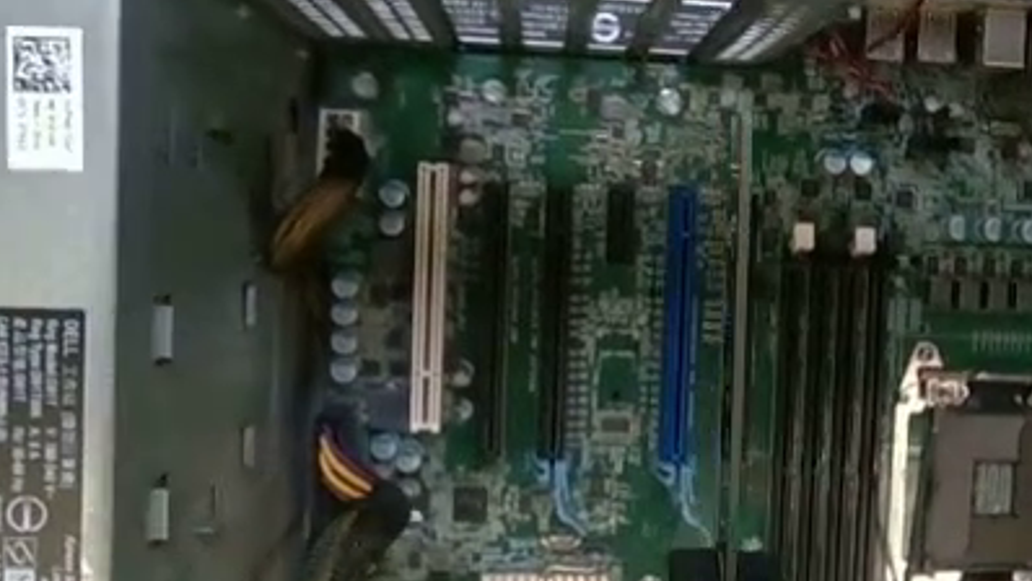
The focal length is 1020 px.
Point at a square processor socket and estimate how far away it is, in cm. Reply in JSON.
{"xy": [996, 462], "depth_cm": 36.0}
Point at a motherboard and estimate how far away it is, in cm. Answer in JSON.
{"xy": [794, 312], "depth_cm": 34.8}
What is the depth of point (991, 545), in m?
0.360
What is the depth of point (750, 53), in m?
0.318
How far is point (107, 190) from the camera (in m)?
0.186
